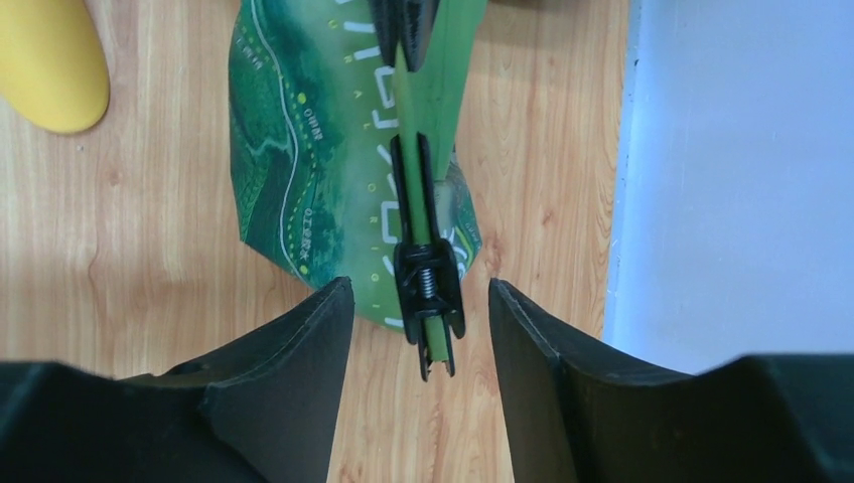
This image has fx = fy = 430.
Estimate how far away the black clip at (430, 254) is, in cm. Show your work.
Real size ≈ 2.0 cm
Endpoints: (394, 261), (452, 251)
Size in the image = √((452 − 394)² + (261 − 251)²) = 59 px
Depth = focal length × real size ÷ size in the image = 430 × 2.0 ÷ 59 = 14.6 cm
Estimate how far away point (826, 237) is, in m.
0.328
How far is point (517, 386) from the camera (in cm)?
10.8
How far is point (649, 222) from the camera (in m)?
0.464
